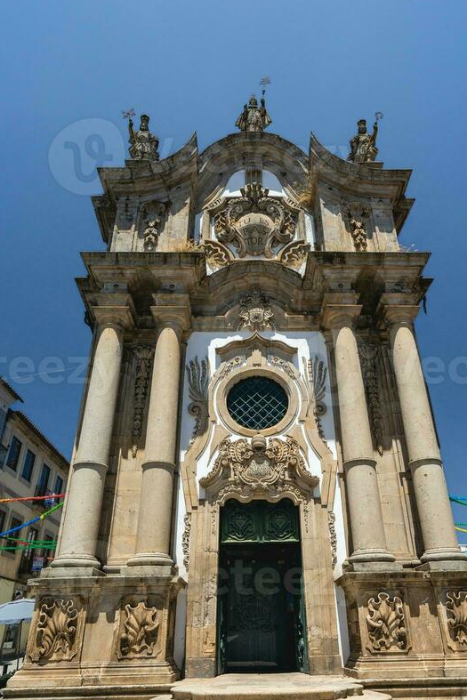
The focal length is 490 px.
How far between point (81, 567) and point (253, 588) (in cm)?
366

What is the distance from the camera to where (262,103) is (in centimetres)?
1660

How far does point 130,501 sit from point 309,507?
12.2 ft

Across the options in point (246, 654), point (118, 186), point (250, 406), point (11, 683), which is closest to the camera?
point (11, 683)

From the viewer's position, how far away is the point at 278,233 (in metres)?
13.6

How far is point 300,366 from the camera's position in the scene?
459 inches

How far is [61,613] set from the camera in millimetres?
8007

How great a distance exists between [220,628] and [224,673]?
32.8 inches

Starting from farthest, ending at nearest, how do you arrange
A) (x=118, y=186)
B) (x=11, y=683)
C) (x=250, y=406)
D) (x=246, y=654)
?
(x=118, y=186), (x=250, y=406), (x=246, y=654), (x=11, y=683)

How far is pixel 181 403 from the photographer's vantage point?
1119 cm

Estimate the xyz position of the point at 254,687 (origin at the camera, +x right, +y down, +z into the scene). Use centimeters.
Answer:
(30, 475, 663)

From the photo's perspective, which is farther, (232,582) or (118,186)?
(118,186)

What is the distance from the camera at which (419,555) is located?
943cm

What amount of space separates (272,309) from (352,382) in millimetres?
2932

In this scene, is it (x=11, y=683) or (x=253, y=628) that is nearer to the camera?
(x=11, y=683)

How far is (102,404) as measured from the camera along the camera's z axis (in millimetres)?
10241

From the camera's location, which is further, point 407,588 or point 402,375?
point 402,375

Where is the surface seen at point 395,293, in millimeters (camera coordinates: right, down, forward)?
(3835, -1341, 11592)

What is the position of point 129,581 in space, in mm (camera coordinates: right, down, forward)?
(-1763, 3922, 8193)

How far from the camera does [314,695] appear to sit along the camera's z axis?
628 centimetres

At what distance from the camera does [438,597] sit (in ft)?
26.7

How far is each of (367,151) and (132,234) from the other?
23.4 ft

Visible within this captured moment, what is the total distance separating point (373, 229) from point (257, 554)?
344 inches
